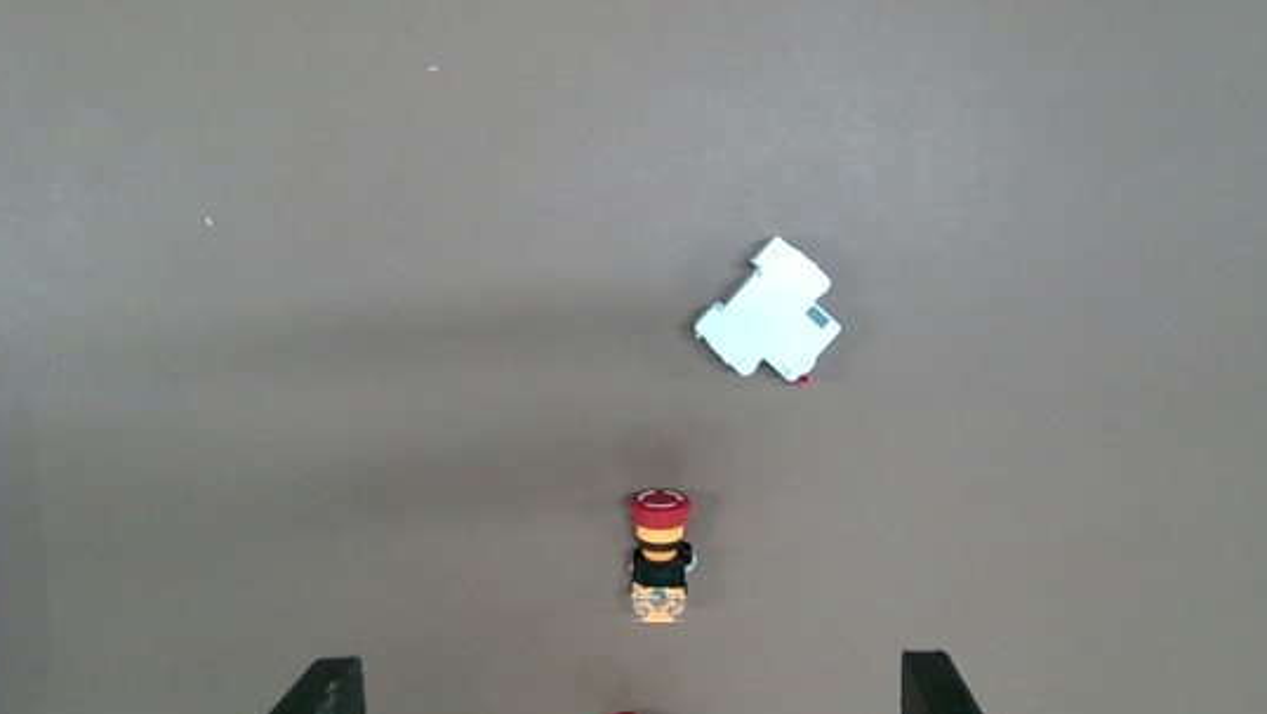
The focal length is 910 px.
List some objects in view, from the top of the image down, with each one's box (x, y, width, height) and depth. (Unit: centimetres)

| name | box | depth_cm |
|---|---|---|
| white plastic toy | [695, 236, 146, 148] | 53.7 |
| toy figurine | [629, 488, 68, 136] | 56.0 |

